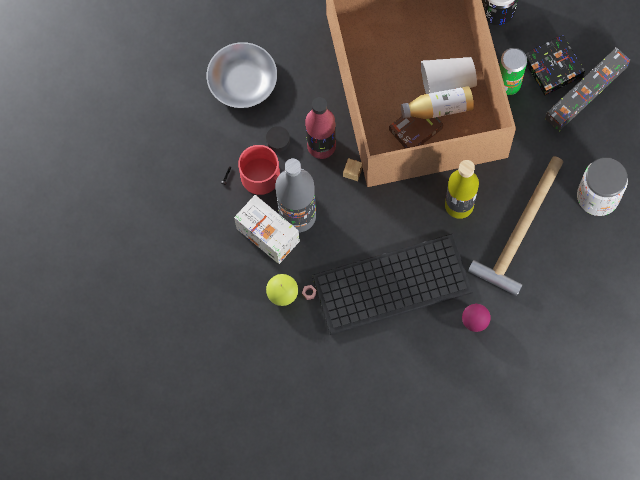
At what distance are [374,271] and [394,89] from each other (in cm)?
40.6

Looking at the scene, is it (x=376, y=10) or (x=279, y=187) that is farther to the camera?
(x=376, y=10)

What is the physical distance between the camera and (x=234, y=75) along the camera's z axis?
346.1cm

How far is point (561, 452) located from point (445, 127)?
2.352 ft

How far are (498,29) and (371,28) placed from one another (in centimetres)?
27.1

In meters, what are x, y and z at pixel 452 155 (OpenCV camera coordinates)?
(0.269, -0.171, 3.310)

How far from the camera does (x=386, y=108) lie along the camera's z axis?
3434mm

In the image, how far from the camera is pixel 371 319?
3.289 m

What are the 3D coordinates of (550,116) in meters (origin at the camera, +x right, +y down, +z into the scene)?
(0.478, -0.256, 3.389)

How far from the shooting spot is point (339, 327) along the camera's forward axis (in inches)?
129.36

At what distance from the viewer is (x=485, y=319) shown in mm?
3248

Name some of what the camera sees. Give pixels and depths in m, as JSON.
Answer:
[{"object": "bowl", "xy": [241, 75], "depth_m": 3.461}]

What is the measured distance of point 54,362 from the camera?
3.290m

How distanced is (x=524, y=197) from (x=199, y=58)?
74.9cm

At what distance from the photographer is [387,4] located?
350.4cm

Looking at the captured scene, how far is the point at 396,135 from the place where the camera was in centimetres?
339.6

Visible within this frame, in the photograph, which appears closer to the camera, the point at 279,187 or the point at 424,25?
the point at 279,187
